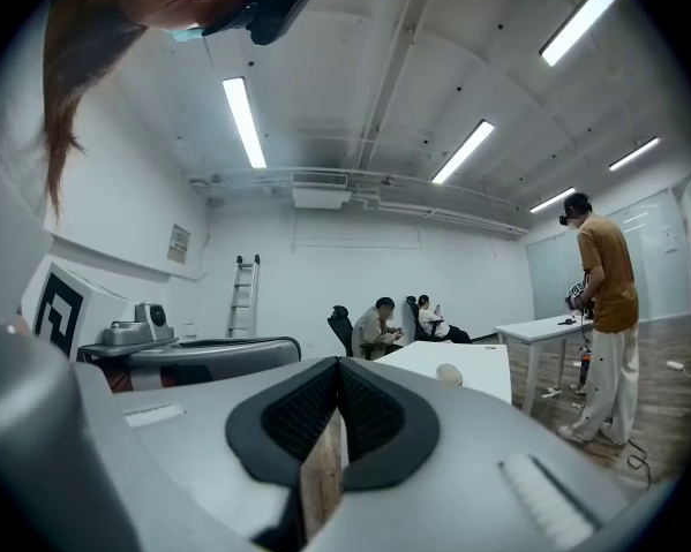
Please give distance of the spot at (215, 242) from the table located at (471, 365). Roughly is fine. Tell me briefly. Roughly 365 centimeters.
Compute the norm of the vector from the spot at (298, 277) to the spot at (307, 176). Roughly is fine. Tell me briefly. That's roughly 156 centimeters.
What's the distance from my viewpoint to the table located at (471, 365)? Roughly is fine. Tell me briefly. 61 centimeters, roughly.
